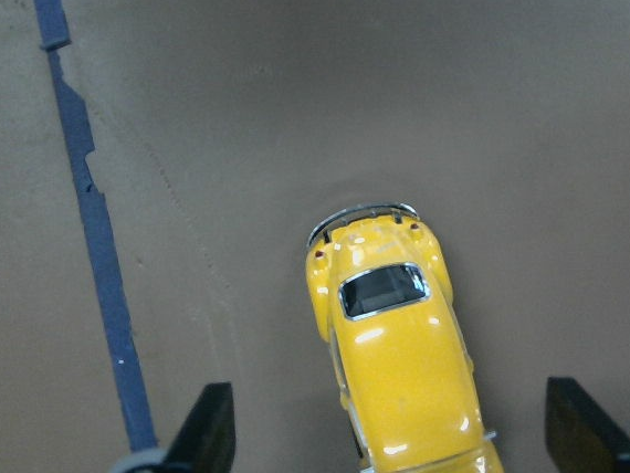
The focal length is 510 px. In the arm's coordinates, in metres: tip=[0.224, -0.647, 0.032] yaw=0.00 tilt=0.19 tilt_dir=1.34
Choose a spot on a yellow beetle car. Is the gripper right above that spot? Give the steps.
Yellow beetle car: at (395, 353)
Spot straight below the gripper: (386, 392)
Gap right in the image ≈ 0.002 m
Gap up in the image ≈ 0.014 m
Image right, in the arm's axes = (cos(yaw), sin(yaw)) = (cos(0.00), sin(0.00)) = (1.000, 0.000)
Image up, in the arm's axes = (-sin(yaw), cos(yaw)) = (0.000, 1.000)
Move = gap right × image right + gap up × image up = 0.002 × (1.000, 0.000) + 0.014 × (0.000, 1.000) = (0.002, 0.014) m
New position = tip + move = (0.224, -0.647) + (0.002, 0.014) = (0.226, -0.633) m
Length of the move = √(0.002² + 0.014²) = 0.014 m
Lined up (within 0.02 m)? 0.014 < 0.02, so yes
